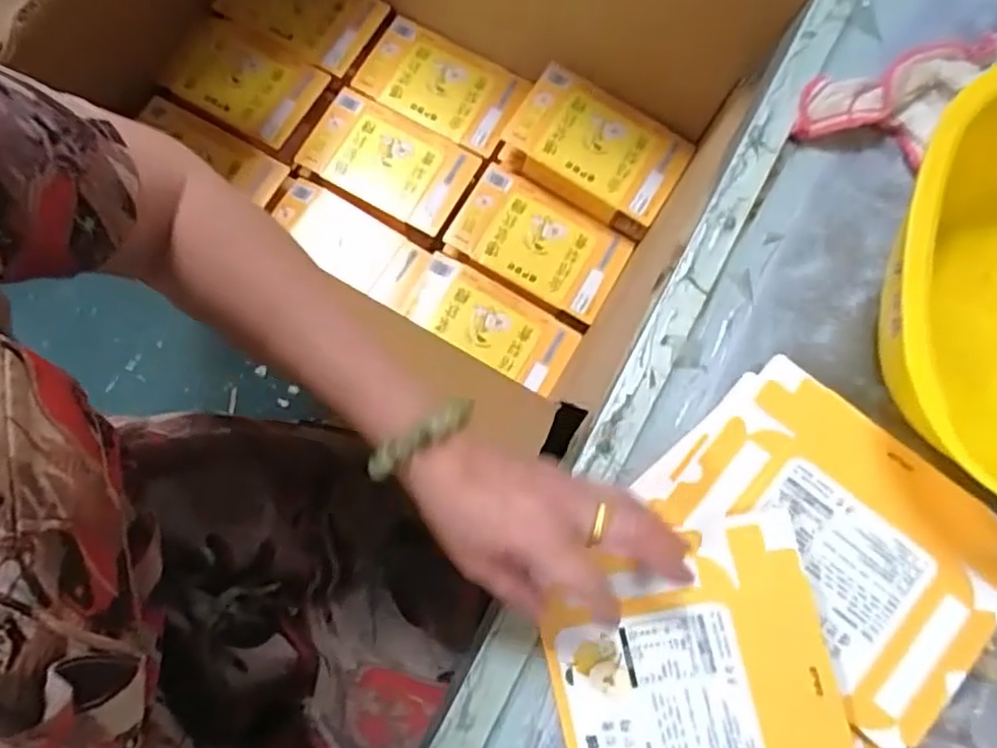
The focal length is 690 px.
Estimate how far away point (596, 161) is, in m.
0.672
